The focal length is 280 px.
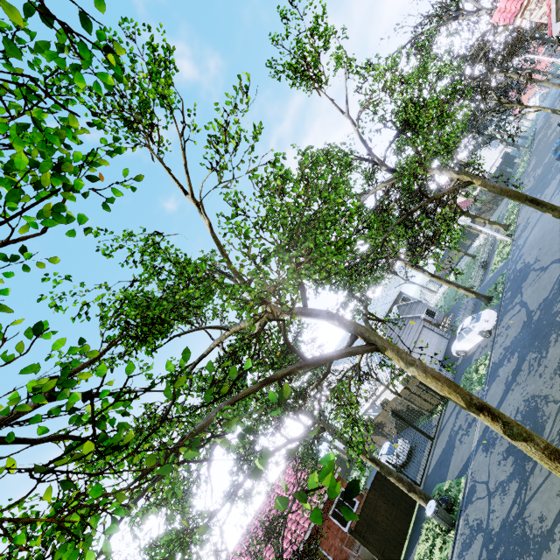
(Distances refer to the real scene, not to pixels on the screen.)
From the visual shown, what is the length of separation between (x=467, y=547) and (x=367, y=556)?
878cm

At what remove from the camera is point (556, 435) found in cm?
935

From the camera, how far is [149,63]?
825 centimetres

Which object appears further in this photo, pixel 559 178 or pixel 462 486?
pixel 559 178

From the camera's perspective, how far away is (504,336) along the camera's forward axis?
17.2 meters

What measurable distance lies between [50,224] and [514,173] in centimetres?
6585

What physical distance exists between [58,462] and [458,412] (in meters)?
20.4

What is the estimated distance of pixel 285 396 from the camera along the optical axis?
2467 mm

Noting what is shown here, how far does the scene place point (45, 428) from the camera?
8.41ft

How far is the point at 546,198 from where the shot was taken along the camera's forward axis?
24781 millimetres

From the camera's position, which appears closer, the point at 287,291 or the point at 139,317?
the point at 287,291

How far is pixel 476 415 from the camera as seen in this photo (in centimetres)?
666

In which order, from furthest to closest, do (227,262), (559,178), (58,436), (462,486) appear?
(559,178), (462,486), (227,262), (58,436)

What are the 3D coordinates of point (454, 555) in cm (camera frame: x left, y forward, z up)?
(-670, 1075, -1057)

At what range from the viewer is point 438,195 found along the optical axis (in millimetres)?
14828

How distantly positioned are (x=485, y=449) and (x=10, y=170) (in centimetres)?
1769

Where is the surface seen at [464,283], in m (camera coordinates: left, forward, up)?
(-23.35, 35.50, -0.50)

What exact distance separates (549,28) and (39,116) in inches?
897

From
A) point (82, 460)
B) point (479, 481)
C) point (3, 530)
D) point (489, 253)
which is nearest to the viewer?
point (3, 530)

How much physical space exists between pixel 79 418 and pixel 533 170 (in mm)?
51299

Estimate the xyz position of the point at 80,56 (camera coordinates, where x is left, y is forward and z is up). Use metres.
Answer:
(1.52, 2.13, 1.70)

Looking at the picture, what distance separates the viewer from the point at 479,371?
57.4ft

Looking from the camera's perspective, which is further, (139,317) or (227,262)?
(227,262)
